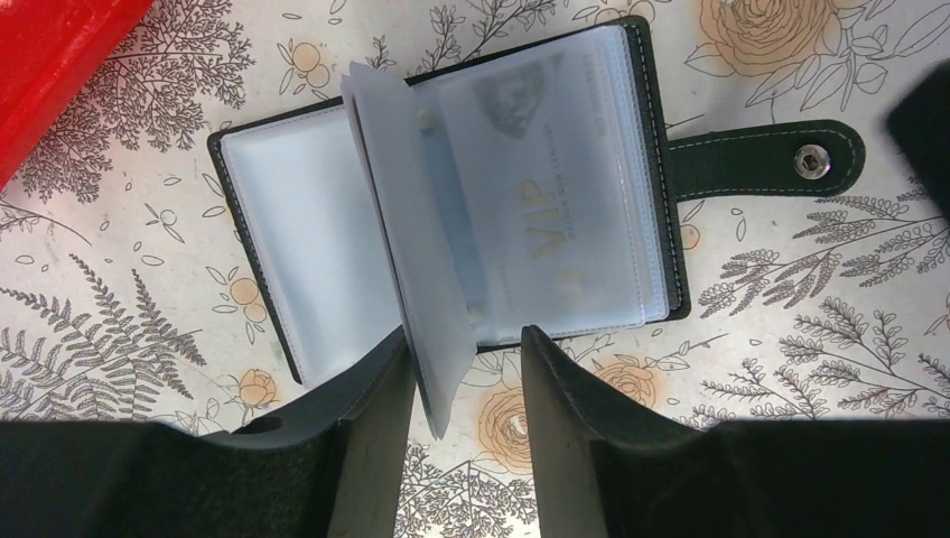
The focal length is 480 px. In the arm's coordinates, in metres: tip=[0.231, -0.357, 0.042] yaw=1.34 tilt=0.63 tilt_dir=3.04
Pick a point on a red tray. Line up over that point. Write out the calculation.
Red tray: pixel (61, 34)
Going straight down, the gripper lands at: (480, 301)
Error right in the image ≈ -0.123 m
Error up in the image ≈ 0.088 m
Image right, in the arm's axes = (cos(yaw), sin(yaw)) = (cos(1.34), sin(1.34)) = (0.229, 0.973)
Image up, in the arm's axes = (-sin(yaw), cos(yaw)) = (-0.973, 0.229)
Move = error right × image right + error up × image up = -0.123 × (0.229, 0.973) + 0.088 × (-0.973, 0.229) = (-0.114, -0.100) m
Target = tip + move = (0.231, -0.357) + (-0.114, -0.100) = (0.117, -0.457) m
Distance to move = √((-0.114)² + (-0.100)²) = 0.152 m
Lined up before the move (within 0.02 m)? 0.152 ≥ 0.02, so no
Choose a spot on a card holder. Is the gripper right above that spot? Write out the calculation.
Card holder: pixel (344, 288)
Going straight down, the gripper lands at: (480, 301)
Error right in the image ≈ -0.051 m
Error up in the image ≈ 0.004 m
Image right, in the arm's axes = (cos(yaw), sin(yaw)) = (cos(1.34), sin(1.34)) = (0.229, 0.973)
Image up, in the arm's axes = (-sin(yaw), cos(yaw)) = (-0.973, 0.229)
Move = error right × image right + error up × image up = -0.051 × (0.229, 0.973) + 0.004 × (-0.973, 0.229) = (-0.016, -0.049) m
Target = tip + move = (0.231, -0.357) + (-0.016, -0.049) = (0.215, -0.406) m
Distance to move = √((-0.016)² + (-0.049)²) = 0.052 m
Lined up (within 0.02 m)? 0.052 ≥ 0.02, so no
